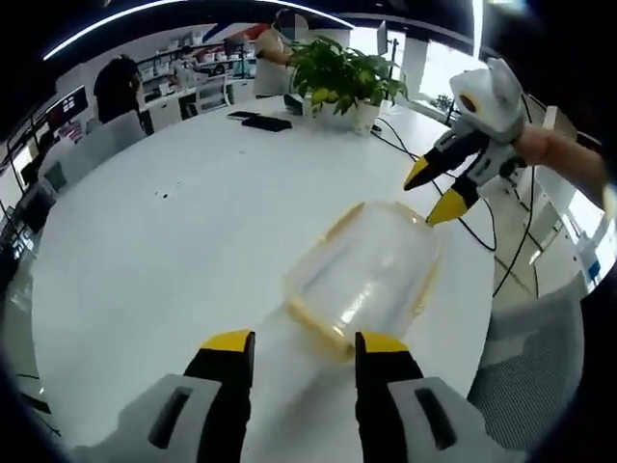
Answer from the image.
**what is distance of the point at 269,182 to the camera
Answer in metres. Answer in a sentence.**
The point at 269,182 lies at roughly 0.361 metres from the camera.

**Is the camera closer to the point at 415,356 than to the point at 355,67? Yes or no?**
yes

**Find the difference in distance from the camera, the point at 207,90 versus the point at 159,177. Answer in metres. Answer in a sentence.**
From the viewpoint, the point at 207,90 is farther than the point at 159,177 by approximately 1.687 metres.

